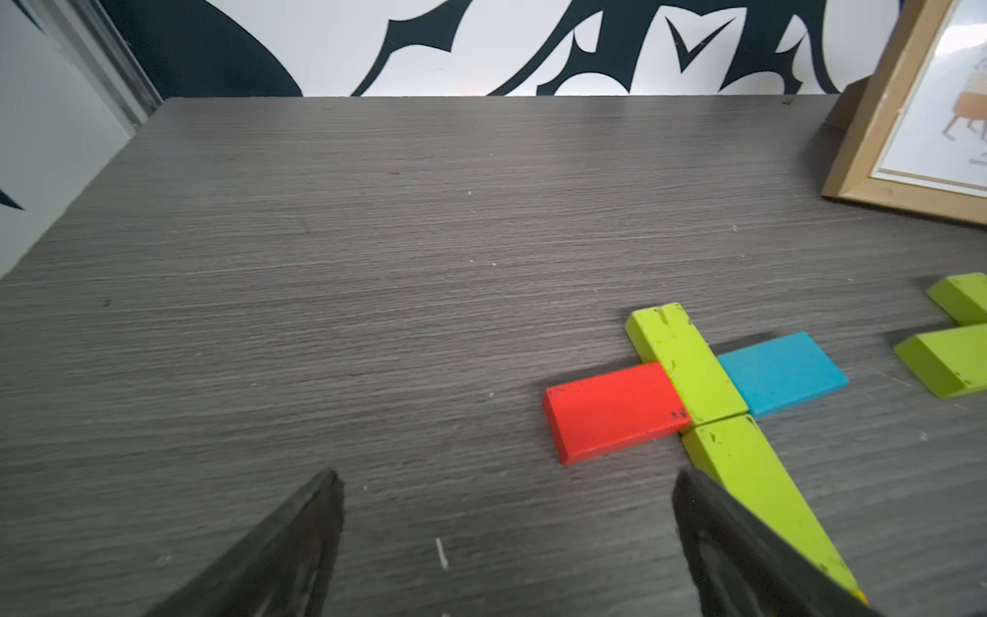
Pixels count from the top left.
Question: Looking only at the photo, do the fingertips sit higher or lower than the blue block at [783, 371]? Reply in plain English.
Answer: In the photo, the fingertips appear lower than the blue block at [783, 371].

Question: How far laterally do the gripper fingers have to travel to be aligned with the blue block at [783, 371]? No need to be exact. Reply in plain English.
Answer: 6 in right to line up with the blue block at [783, 371].

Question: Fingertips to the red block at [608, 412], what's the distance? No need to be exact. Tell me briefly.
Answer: About 3 in straight-line.

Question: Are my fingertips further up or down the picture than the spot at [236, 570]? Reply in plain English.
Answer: The fingertips are further up in the picture.

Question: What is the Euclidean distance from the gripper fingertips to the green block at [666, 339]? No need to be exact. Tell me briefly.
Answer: 5 in away.

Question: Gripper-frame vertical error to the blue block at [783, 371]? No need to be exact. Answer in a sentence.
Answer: The up/down offset of the blue block at [783, 371] from the tool axis, in the gripper frame, is 1 in down.

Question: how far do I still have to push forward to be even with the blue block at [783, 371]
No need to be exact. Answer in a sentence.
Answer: That'd be 3 in.

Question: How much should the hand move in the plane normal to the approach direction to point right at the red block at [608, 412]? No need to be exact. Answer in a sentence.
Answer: To center the red block at [608, 412] on the tool axis, the gripper moves 2 in right and 1 in down.

